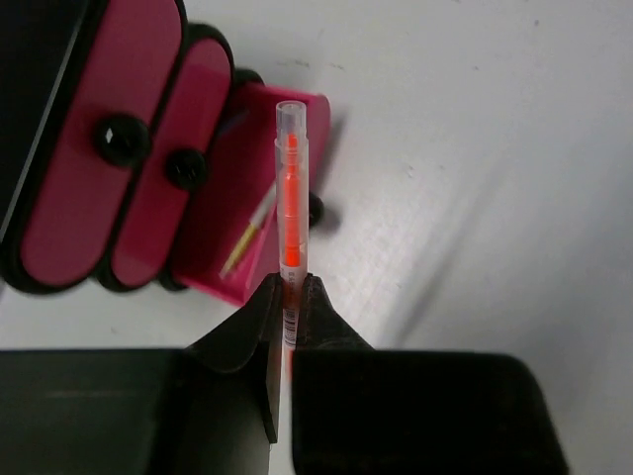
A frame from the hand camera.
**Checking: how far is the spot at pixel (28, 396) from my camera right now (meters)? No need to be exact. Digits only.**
0.03

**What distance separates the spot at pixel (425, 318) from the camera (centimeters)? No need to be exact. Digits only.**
29

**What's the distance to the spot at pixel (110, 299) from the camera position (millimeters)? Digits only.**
395

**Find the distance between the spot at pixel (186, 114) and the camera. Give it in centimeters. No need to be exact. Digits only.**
26

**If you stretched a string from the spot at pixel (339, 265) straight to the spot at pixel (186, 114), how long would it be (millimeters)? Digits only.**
162

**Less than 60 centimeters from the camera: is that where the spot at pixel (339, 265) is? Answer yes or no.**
Yes.

